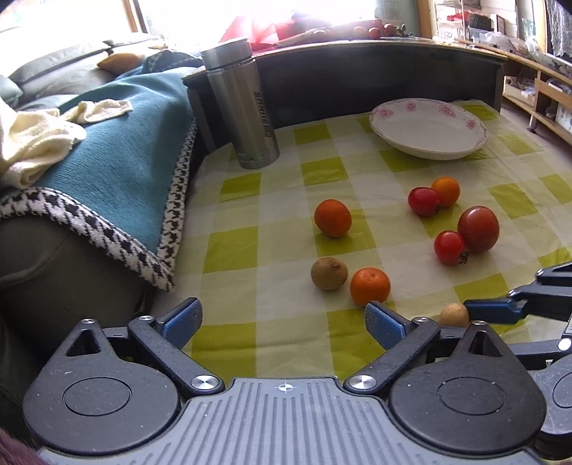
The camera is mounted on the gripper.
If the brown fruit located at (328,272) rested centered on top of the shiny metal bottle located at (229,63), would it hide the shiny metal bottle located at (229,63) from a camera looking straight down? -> no
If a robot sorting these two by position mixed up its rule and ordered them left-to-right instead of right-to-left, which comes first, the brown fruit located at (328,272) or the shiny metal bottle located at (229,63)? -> the shiny metal bottle
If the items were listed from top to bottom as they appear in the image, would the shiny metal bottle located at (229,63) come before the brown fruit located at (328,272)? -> yes
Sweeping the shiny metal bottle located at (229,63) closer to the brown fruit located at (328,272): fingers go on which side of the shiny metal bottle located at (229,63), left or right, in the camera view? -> left
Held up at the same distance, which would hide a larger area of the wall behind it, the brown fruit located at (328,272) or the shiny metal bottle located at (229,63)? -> the shiny metal bottle
